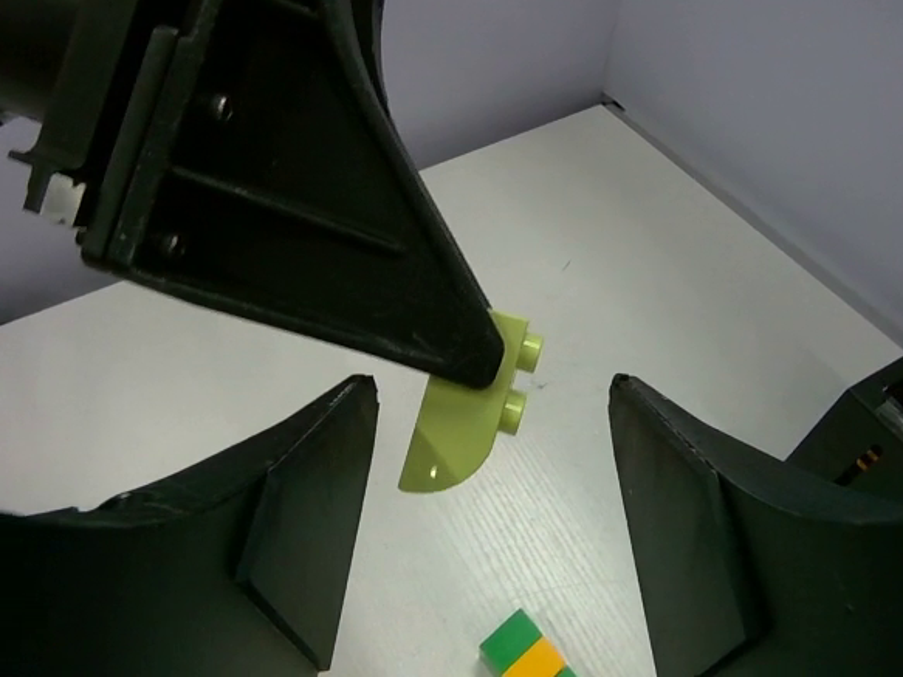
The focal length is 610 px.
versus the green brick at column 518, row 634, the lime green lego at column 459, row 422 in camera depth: closer
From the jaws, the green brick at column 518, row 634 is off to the right as seen in the photo.
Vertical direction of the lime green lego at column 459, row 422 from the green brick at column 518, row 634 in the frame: up
